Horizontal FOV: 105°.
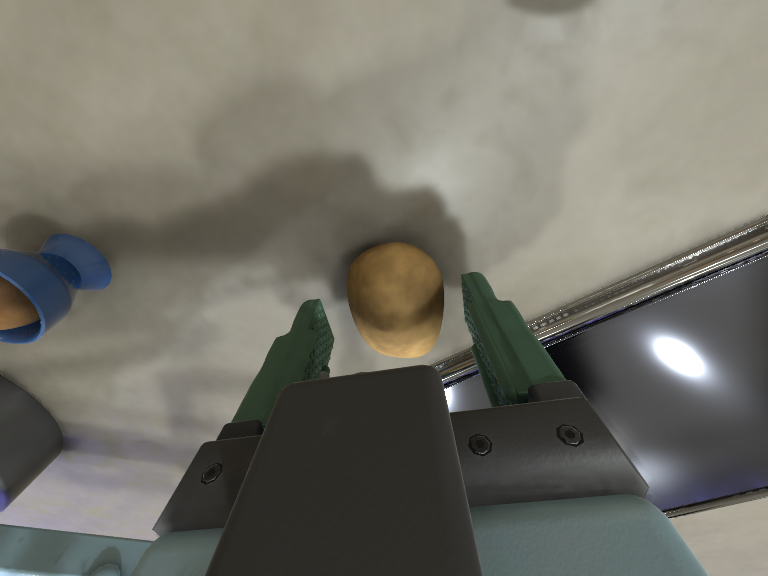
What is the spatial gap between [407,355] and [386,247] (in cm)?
6.0

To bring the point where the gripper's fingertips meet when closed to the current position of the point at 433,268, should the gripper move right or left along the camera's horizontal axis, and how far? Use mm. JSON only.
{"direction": "right", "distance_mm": 20}

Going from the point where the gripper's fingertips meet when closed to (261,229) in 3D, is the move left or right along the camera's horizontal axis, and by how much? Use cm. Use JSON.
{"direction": "left", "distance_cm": 7.4}

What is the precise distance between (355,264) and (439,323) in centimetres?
5.4

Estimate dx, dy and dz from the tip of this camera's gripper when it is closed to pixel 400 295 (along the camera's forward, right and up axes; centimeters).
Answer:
(-2.0, 0.3, 0.7)

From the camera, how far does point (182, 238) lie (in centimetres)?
17.0

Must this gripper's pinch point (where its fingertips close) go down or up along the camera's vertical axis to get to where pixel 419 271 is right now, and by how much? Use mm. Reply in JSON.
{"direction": "up", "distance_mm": 19}

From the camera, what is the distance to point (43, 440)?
24.4 cm

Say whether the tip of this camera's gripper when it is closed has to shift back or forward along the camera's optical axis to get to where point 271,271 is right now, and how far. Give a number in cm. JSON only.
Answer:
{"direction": "forward", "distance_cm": 2.2}

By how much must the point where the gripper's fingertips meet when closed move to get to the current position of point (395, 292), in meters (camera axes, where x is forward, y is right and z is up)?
(-0.020, 0.000, 0.009)

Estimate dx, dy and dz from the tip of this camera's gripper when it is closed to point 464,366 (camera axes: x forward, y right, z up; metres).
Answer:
(0.045, 0.050, -0.043)

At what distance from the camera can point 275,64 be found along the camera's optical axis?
130 mm

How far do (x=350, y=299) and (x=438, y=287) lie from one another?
47mm

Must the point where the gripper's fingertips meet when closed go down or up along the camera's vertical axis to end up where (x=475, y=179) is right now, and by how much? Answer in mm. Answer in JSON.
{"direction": "up", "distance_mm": 67}

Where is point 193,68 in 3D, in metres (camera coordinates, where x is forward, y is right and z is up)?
(0.131, -0.085, 0.098)

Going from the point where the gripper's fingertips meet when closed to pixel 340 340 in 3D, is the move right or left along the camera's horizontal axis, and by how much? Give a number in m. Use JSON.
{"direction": "left", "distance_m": 0.035}

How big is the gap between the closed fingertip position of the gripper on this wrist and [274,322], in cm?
9.0

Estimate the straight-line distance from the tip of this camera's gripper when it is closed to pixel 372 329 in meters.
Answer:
0.016

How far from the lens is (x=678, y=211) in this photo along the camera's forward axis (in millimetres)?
158

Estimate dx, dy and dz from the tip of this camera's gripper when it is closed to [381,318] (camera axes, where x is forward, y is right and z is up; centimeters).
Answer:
(-1.5, -0.6, -0.4)
